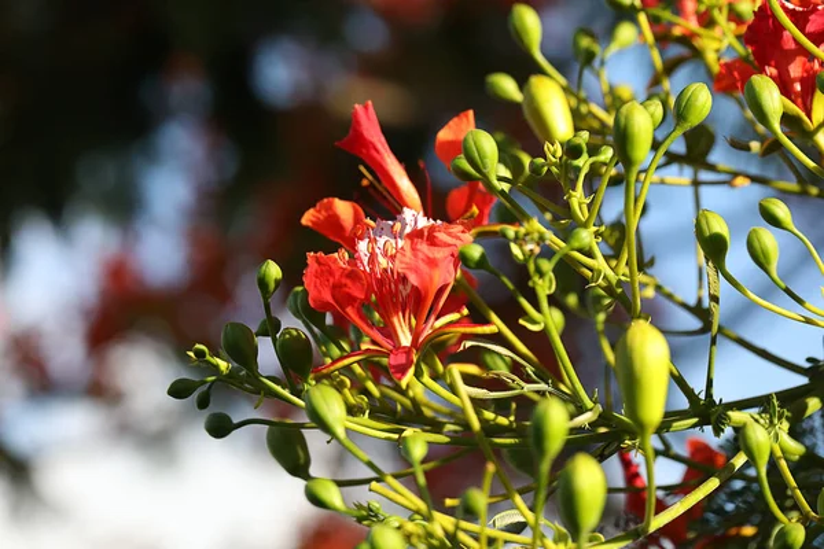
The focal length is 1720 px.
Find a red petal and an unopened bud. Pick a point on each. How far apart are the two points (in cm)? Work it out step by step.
Red petal: pixel (379, 155), depth ≈ 53.1 cm
Unopened bud: pixel (547, 110), depth ≈ 50.3 cm
Gap across the image ≈ 5.1 cm
Depth gap = 53.1 - 50.3 = 2.8 cm
Straight-line distance = √(gap across the image² + depth gap²) = √(5.1² + 2.8²) = 5.8 cm
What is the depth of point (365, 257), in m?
0.496
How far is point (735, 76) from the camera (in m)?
0.500
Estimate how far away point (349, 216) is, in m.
0.514
